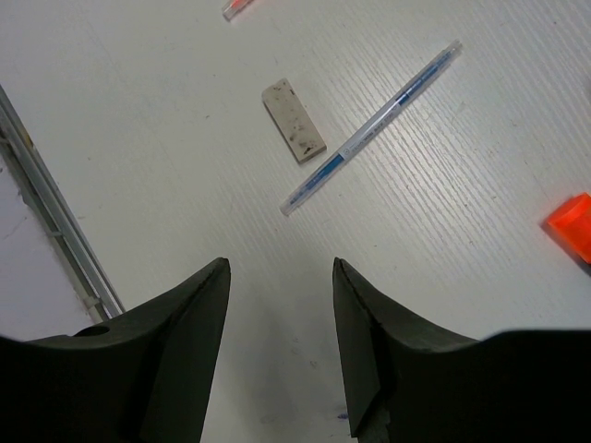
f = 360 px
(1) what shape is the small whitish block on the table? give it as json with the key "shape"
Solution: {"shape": "rectangular"}
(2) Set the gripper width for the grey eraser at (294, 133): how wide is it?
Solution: About 2.1 cm
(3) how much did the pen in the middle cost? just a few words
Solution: can't tell from a photo
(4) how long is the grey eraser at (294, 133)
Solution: About 5.6 cm
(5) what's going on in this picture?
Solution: a black gripper is held over a white surface with a clear and blue pen, a small whitish block and a bright orange object at the right edge.
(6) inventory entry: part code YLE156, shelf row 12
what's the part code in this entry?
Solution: the part code is YLE156.
